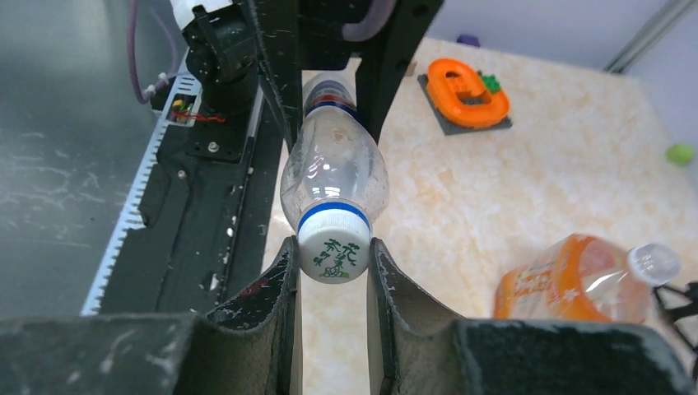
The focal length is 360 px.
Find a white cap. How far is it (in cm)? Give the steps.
Location: (653, 259)
Opposite edges: (638, 278), (668, 247)
Apparent size = √((668 - 638)² + (278 - 247)²) = 43 px
Physical size ≈ 3.2 cm
Depth = focal length × physical size / apparent size = 360 × 3.2 / 43 = 26.8 cm
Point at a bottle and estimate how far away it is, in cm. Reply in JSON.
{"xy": [332, 193], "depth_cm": 15.8}
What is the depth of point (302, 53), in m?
0.20
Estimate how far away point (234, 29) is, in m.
0.38
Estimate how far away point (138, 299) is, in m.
0.36
